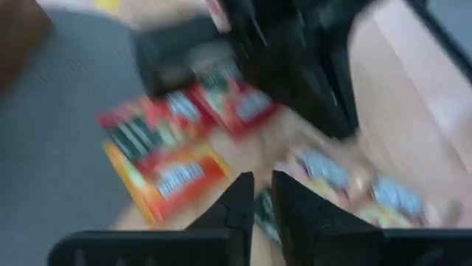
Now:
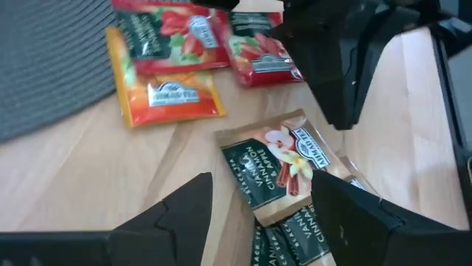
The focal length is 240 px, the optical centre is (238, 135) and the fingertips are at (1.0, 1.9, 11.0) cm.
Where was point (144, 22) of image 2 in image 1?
[131, 126]
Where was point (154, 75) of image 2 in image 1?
[158, 169]
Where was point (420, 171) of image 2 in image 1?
[448, 127]
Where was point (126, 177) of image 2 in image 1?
out of view
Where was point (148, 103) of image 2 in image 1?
[162, 197]
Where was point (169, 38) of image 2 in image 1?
[157, 129]
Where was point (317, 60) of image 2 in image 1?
[291, 91]
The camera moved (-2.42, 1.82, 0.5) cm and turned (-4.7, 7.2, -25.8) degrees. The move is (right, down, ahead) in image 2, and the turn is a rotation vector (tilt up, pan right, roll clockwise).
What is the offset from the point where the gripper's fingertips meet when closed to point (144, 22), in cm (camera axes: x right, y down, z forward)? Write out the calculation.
Match in image 1: (131, 126)
Lens distortion: small
Without the rotation = (131, 126) rotated by (4.7, -7.2, 25.8) degrees = (112, 49)
Disparity in x = 112 - 144 = -32 px
Pixels from centre = 112 - 238 = -126 px
Depth = (focal length * move right - pixels from centre * move ahead) / disparity = (240 * (-2.42) - (-126) * 0.5) / (-32) = (-580.8 - (-63)) / (-32) = -517.8 / (-32) = 16.2 cm
Right of the camera = (x - centre x) * depth / focal length = (144 - 238) * 16.2 / 240 = -6.3 cm
Down from the camera = (y - centre y) * depth / focal length = (22 - 135) * 16.2 / 240 = -7.6 cm
Offset = (right, down, depth) - fingertips = (-6.3, -7.6, 16.2) - (1.0, 1.9, 11.0) = (-7.3, -9.5, 5.2) cm
Between the fingers? no
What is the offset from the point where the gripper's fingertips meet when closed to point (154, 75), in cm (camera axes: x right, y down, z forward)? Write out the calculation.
Match in image 1: (158, 169)
Lens distortion: small
Without the rotation = (158, 169) rotated by (4.7, -7.2, 25.8) degrees = (121, 104)
Disparity in x = 121 - 154 = -33 px
Pixels from centre = 121 - 238 = -117 px
Depth = (focal length * move right - pixels from centre * move ahead) / disparity = (240 * (-2.42) - (-117) * 0.5) / (-33) = (-580.8 - (-58.5)) / (-33) = -522.3 / (-33) = 15.8 cm
Right of the camera = (x - centre x) * depth / focal length = (154 - 238) * 15.8 / 240 = -5.5 cm
Down from the camera = (y - centre y) * depth / focal length = (75 - 135) * 15.8 / 240 = -4.0 cm
Offset = (right, down, depth) - fingertips = (-5.5, -4.0, 15.8) - (1.0, 1.9, 11.0) = (-6.5, -5.9, 4.8) cm
Between the fingers? no
